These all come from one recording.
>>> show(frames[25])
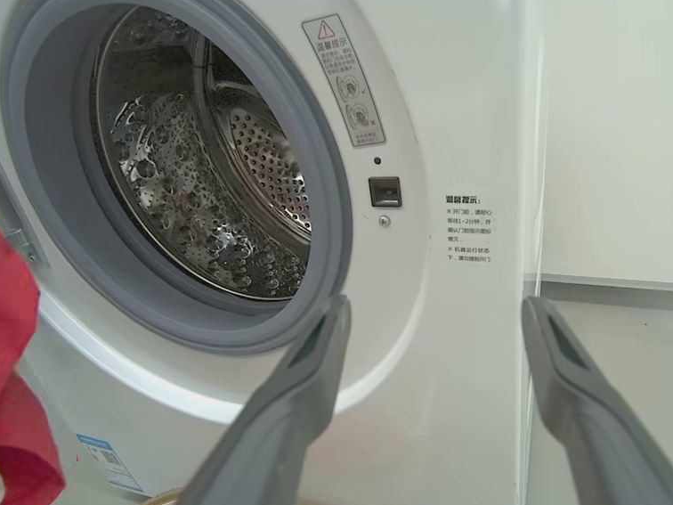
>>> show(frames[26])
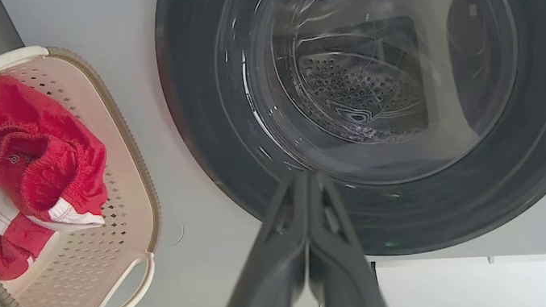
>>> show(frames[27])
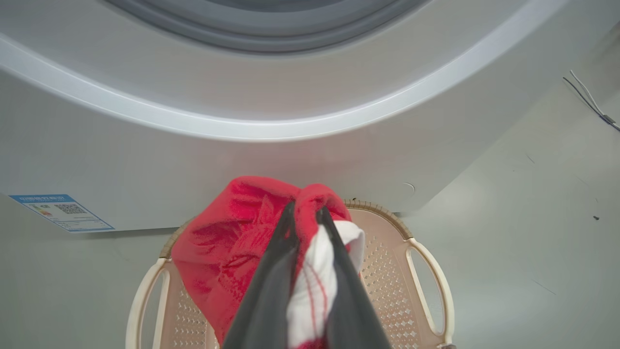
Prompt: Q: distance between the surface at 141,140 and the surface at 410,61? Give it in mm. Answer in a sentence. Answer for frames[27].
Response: The direct distance between the surface at 141,140 and the surface at 410,61 works out to 246 millimetres.

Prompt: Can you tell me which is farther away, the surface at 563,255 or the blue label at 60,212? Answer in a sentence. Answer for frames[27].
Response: Of the surface at 563,255 and the blue label at 60,212, the camera is farther from the surface at 563,255.

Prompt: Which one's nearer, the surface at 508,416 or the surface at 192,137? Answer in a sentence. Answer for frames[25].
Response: For the surface at 508,416 versus the surface at 192,137, closer to the camera is the surface at 508,416.

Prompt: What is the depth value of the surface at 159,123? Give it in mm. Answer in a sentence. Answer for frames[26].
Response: From the lens, the surface at 159,123 is about 495 millimetres away.

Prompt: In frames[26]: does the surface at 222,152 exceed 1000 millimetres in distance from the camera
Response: No.

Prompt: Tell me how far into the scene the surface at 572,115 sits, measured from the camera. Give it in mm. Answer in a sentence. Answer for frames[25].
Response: Measured from the camera, the surface at 572,115 is 720 millimetres away.

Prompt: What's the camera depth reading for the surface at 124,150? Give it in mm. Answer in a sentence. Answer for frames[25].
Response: Measured from the camera, the surface at 124,150 is 557 millimetres away.

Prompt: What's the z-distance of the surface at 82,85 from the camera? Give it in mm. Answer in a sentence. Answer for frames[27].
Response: The surface at 82,85 is at a depth of 167 millimetres.

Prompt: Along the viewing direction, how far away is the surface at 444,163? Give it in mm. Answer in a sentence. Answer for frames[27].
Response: The surface at 444,163 appears at a camera distance of 329 millimetres.

